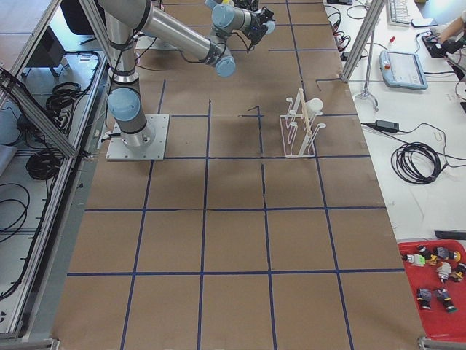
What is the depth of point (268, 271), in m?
0.947
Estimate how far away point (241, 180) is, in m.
1.127
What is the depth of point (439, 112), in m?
1.391
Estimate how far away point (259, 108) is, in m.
1.318
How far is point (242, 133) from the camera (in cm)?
124.4
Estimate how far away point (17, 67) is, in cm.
146.4
